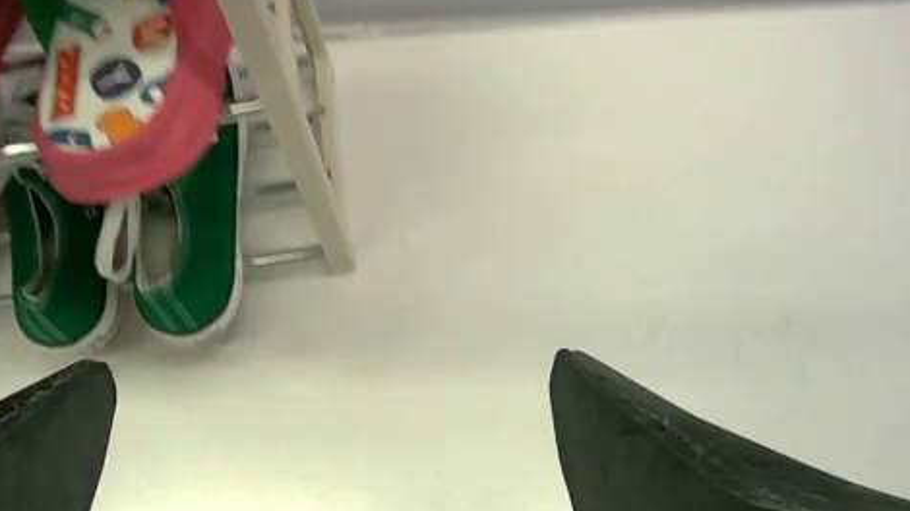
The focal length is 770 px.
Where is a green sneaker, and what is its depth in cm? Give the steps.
Pixel: (190, 264)
Edges: (139, 232), (238, 235)
Size in the image = √((238 - 139)² + (235 - 232)²) = 99 px
Real size ≈ 6.3 cm
Depth = focal length · real size / size in the image = 770 · 6.3 / 99 = 49.0 cm
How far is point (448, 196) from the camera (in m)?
0.556
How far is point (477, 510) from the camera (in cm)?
45.9
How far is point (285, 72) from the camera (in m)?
0.354
